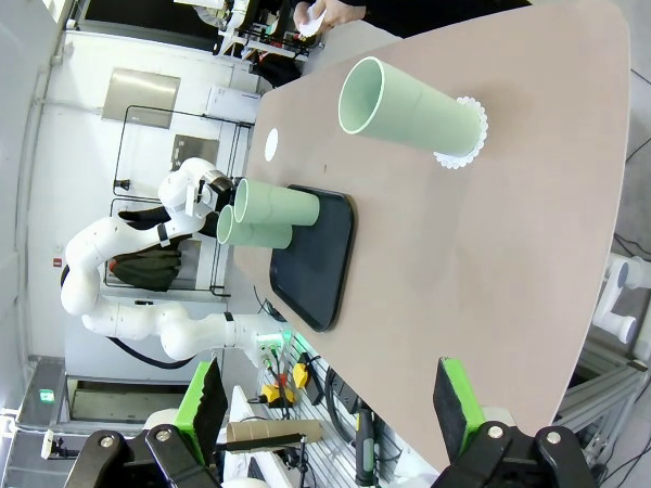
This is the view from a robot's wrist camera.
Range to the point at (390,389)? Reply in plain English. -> It's roughly 54.8 cm from the lens.
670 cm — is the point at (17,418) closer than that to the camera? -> yes
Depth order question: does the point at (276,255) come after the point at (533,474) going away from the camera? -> yes
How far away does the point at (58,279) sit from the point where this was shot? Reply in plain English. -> Estimated at 387.3 cm.
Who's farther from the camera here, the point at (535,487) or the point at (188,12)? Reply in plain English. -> That's the point at (188,12).
